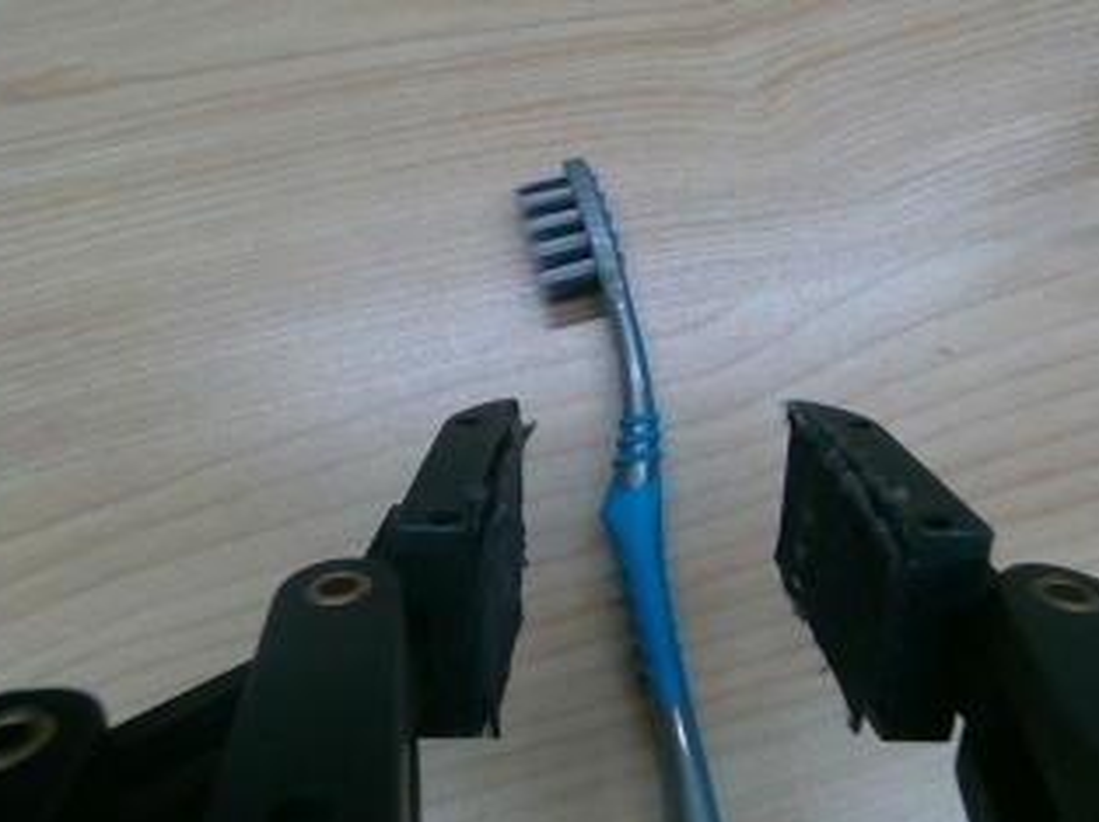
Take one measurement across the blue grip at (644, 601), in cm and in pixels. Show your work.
Actual size ≈ 3.7 cm
Edges: (630, 487), (658, 705)
Size in pixels = √((658 − 630)² + (705 − 487)²) = 220 px
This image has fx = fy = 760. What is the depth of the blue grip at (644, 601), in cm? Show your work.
Depth = focal length × actual size / size in pixels = 760 × 3.7 / 220 = 12.8 cm
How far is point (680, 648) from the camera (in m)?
0.138
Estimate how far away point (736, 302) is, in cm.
15.4
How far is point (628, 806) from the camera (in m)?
0.131
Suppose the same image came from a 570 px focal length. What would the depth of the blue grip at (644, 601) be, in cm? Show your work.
Depth = focal length × actual size / size in pixels = 570 × 3.7 / 220 = 9.6 cm
